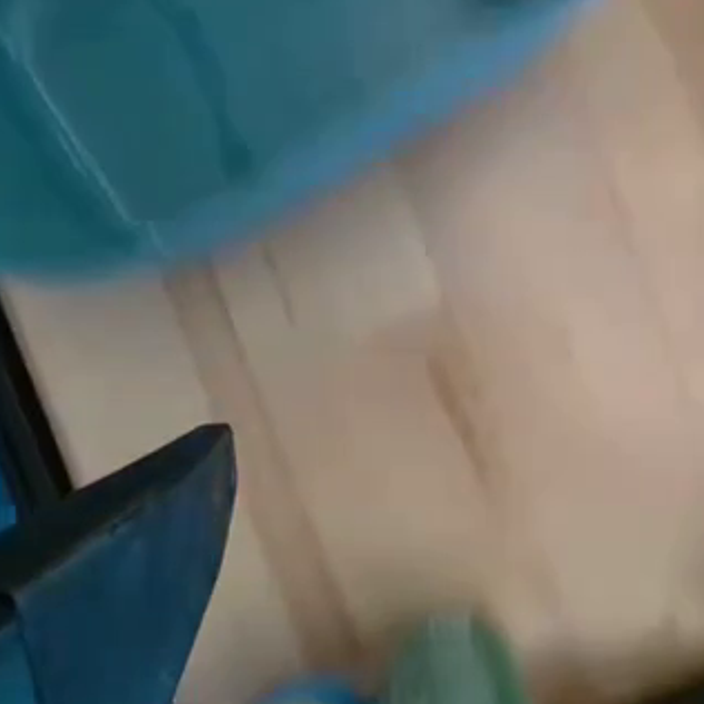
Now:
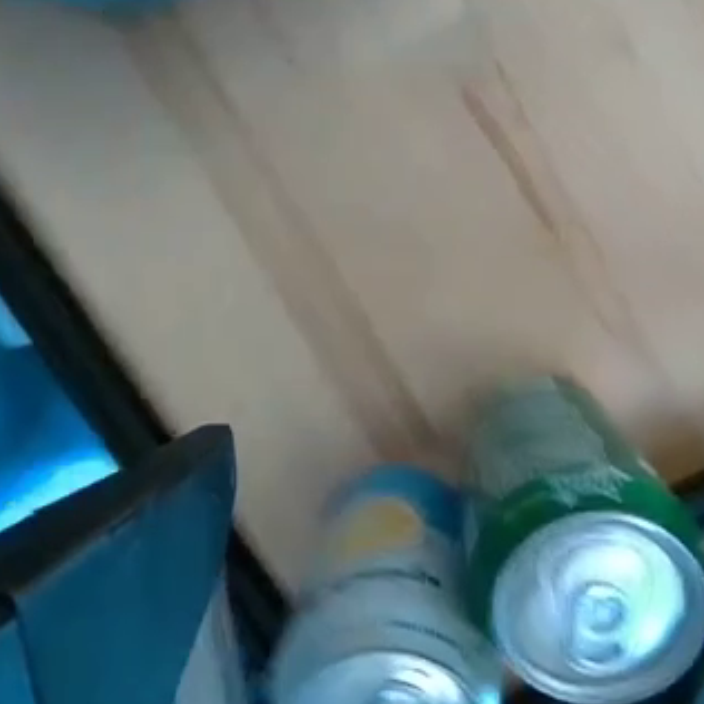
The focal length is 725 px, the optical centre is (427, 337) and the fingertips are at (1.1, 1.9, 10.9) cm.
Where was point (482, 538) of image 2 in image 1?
out of view
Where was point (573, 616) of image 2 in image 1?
out of view
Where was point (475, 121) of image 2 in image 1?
[433, 386]
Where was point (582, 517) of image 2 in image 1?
out of view
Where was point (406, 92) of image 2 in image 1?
[383, 354]
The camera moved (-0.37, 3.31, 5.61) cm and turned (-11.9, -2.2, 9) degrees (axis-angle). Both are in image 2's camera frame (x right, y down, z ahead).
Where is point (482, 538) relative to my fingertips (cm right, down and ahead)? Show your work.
In image 1: out of view, so can't triangulate
Estimated depth: about 19.5 cm
Right of the camera = (x - centre x) * depth / focal length = (482 - 427) * 19.5 / 725 = 1.5 cm
Down from the camera = (y - centre y) * depth / focal length = (538 - 337) * 19.5 / 725 = 5.4 cm
Offset = (right, down, depth) - fingertips = (1.5, 5.4, 19.5) - (1.1, 1.9, 10.9) = (0.4, 3.5, 8.6) cm
Between the fingers? no
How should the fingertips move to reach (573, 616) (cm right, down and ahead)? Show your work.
In image 1: out of view, so can't triangulate
Estimated depth: about 18.7 cm
Right of the camera = (x - centre x) * depth / focal length = (573 - 427) * 18.7 / 725 = 3.8 cm
Down from the camera = (y - centre y) * depth / focal length = (616 - 337) * 18.7 / 725 = 7.2 cm
Offset = (right, down, depth) - fingertips = (3.8, 7.2, 18.7) - (1.1, 1.9, 10.9) = (2.7, 5.3, 7.8) cm
Between the fingers? no
